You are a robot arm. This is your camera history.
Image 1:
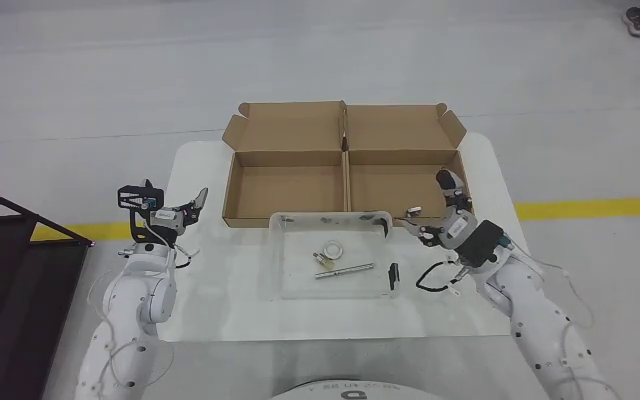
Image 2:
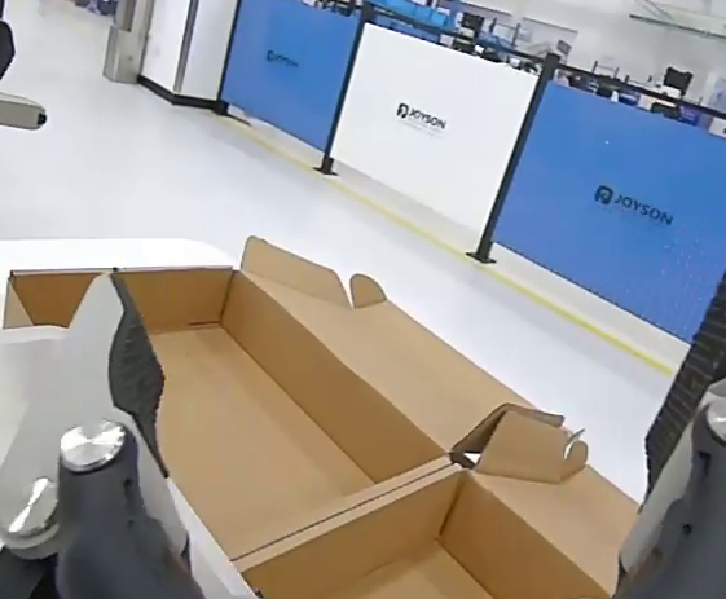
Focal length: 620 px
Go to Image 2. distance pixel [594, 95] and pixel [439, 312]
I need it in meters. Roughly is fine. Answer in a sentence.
Pixel [594, 95] and pixel [439, 312] are 1.4 meters apart.

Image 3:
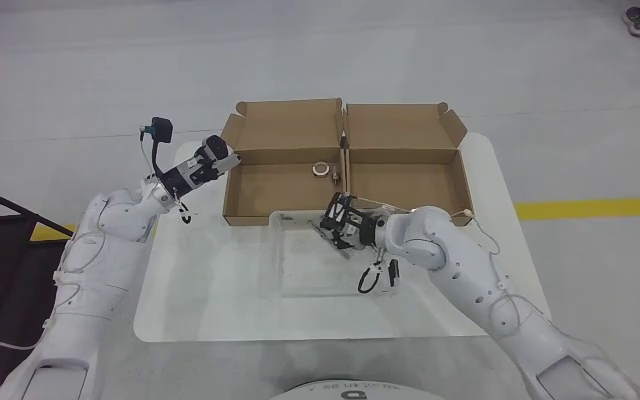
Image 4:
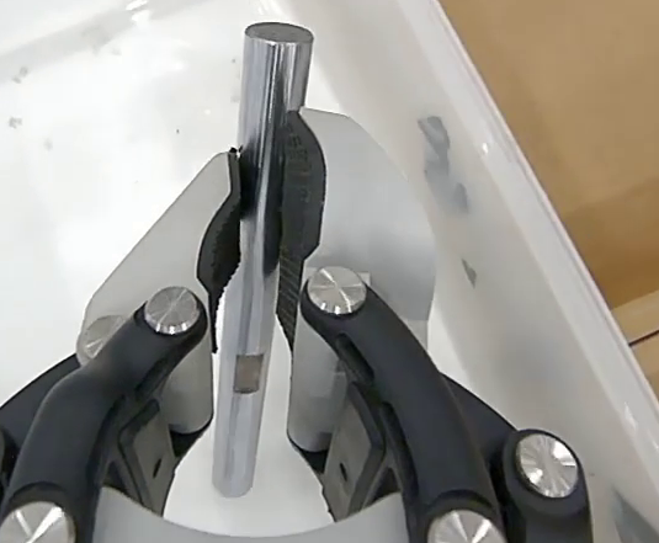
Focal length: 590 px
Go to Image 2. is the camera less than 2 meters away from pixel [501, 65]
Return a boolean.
false

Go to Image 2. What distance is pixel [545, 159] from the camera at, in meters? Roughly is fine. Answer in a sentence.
The z-distance from the camera to pixel [545, 159] is 3.1 meters.

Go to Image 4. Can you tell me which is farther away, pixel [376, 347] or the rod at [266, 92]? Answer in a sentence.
Looking at pixel [376, 347] and the rod at [266, 92], the one further back is the rod at [266, 92].

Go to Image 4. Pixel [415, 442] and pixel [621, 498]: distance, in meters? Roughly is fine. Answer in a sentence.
From pixel [415, 442] to pixel [621, 498] it is 0.1 meters.

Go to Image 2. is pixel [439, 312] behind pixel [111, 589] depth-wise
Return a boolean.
true

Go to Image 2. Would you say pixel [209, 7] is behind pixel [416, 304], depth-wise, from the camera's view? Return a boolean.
true

